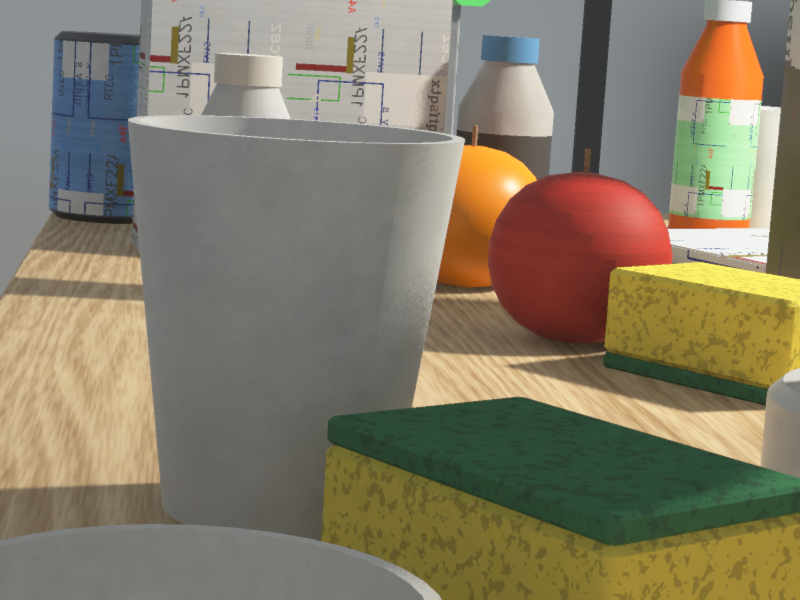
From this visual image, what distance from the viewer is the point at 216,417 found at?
1.465ft

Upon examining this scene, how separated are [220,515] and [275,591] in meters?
0.12

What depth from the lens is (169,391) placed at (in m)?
0.46

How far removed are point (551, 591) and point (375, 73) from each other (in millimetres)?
621

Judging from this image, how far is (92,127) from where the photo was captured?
1.06m

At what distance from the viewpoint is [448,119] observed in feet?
3.91

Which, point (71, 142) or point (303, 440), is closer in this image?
point (303, 440)

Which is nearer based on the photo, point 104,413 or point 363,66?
point 104,413

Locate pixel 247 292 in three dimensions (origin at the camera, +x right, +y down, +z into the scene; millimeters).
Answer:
(-36, -2, 435)

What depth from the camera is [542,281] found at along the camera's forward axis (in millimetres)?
733

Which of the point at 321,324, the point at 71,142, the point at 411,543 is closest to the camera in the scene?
the point at 411,543

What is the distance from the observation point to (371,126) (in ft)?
1.65

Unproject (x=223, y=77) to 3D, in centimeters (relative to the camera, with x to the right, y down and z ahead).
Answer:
(-7.7, -9.8, 80.2)

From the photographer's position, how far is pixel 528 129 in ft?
3.10

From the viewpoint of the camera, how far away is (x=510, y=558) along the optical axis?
0.37 meters

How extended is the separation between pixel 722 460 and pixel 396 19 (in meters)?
0.59

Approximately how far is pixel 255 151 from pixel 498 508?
10.9cm

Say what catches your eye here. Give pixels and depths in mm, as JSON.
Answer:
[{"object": "can", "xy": [93, 126], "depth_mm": 1064}, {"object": "cup", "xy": [280, 298], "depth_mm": 435}]
